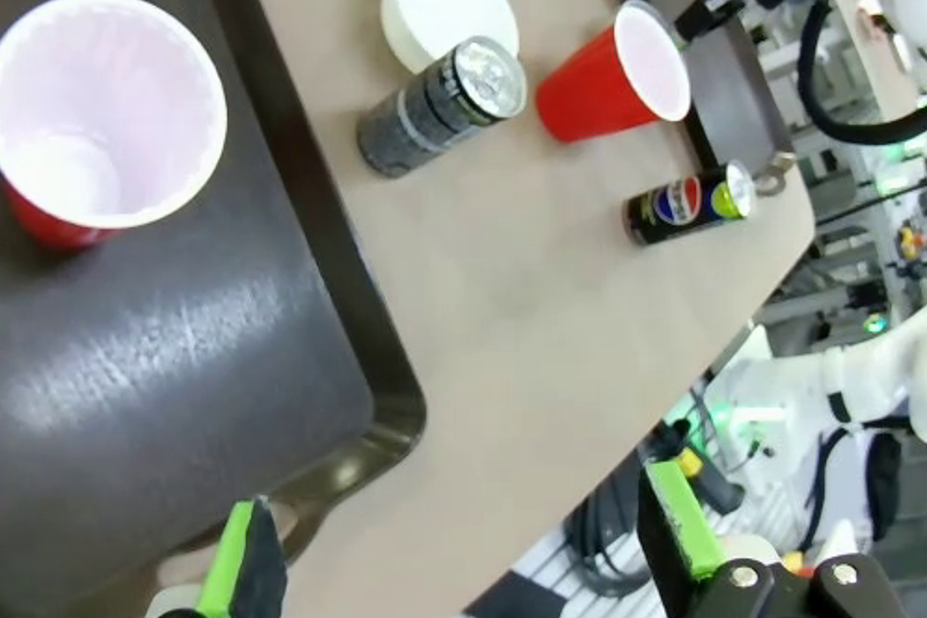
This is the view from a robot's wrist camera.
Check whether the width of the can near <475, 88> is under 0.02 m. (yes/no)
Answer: No.
